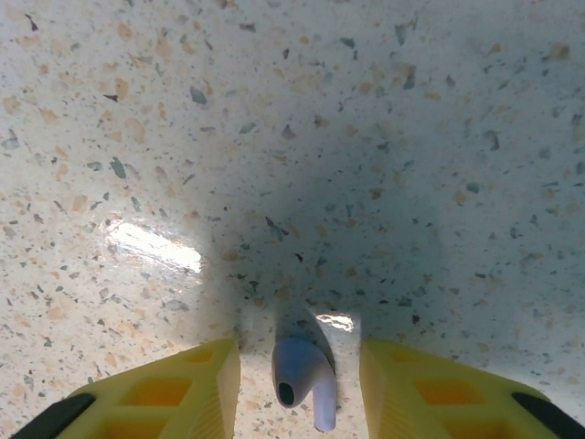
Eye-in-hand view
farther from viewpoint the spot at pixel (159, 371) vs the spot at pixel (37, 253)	spot at pixel (37, 253)
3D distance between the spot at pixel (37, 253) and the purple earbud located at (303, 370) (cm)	7.7
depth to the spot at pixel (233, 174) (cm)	8.3
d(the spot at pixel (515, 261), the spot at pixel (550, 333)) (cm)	2.3
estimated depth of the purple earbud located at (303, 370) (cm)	8.7
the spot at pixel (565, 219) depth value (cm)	7.9
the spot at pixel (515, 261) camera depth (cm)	8.3
